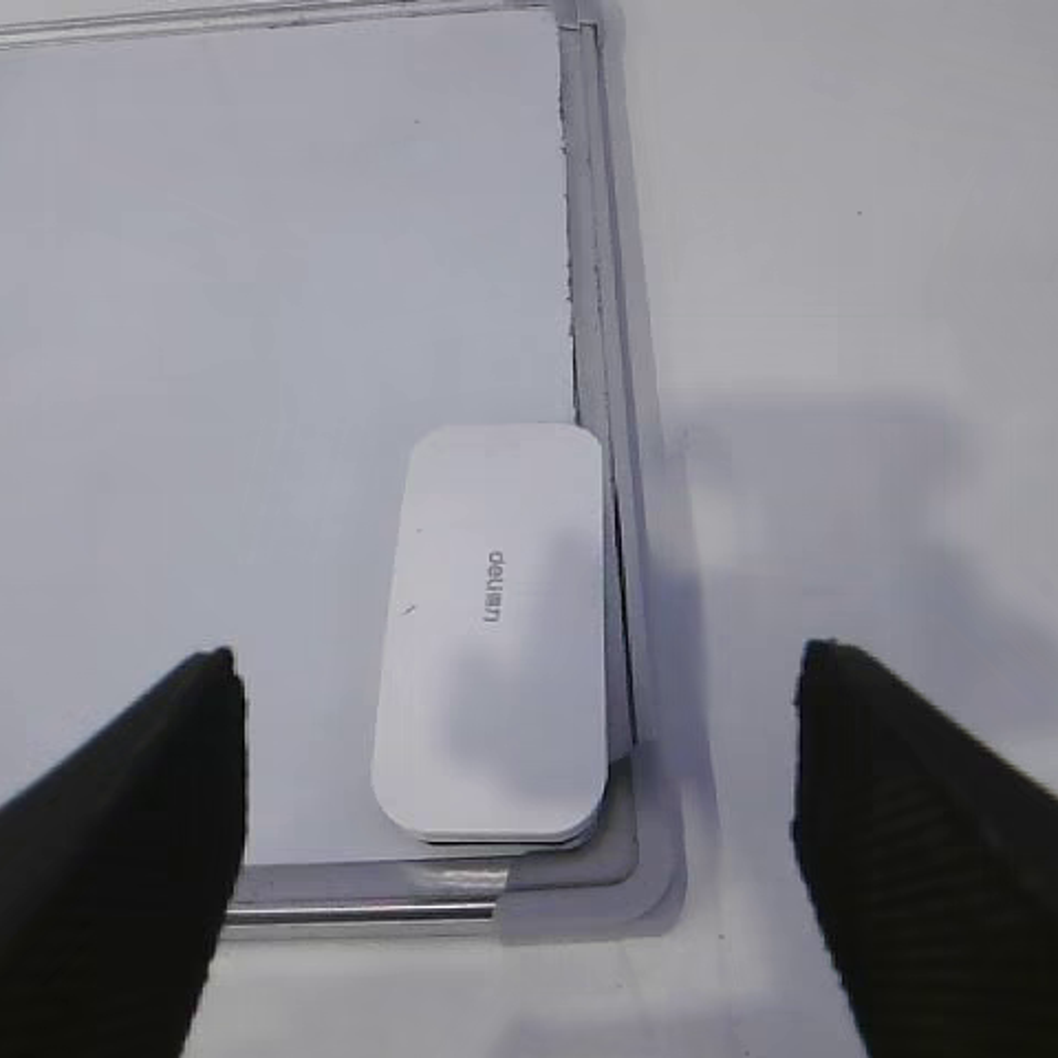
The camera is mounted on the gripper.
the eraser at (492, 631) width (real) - 6.1 centimetres
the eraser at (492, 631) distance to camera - 29.9 centimetres
